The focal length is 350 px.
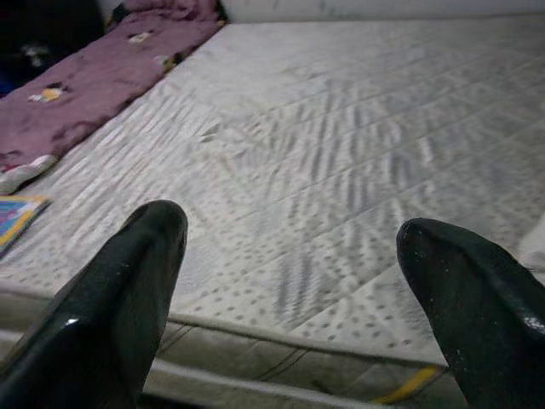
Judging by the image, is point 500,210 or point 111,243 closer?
point 111,243

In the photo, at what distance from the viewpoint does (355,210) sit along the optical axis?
0.542m

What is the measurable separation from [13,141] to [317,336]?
794mm

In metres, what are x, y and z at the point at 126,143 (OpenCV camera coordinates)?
(-0.328, -0.133, 0.761)

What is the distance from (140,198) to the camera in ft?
1.997

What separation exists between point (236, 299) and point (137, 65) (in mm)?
908

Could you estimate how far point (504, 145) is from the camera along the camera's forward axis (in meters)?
0.653

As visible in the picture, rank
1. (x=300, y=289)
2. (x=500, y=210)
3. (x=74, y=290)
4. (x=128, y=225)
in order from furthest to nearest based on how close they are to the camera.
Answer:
(x=500, y=210) > (x=300, y=289) > (x=128, y=225) > (x=74, y=290)

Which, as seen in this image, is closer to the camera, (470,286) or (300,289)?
(470,286)

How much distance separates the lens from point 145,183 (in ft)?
2.103

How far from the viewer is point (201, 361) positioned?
0.420 m

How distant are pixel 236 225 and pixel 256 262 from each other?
0.083 m

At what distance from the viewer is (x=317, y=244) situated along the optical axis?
49.5 centimetres

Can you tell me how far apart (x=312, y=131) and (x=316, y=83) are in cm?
25.2

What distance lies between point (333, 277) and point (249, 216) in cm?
17.1

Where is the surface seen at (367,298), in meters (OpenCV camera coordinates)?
(0.114, 0.116, 0.425)

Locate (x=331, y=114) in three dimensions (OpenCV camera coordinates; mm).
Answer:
(128, -202, 781)

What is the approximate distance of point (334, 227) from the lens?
20.41 inches

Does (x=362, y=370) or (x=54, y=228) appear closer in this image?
(x=362, y=370)

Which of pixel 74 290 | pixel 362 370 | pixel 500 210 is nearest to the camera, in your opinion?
pixel 74 290

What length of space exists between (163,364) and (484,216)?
496 millimetres

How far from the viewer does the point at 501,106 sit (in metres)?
0.770

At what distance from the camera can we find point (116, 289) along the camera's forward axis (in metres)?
0.061
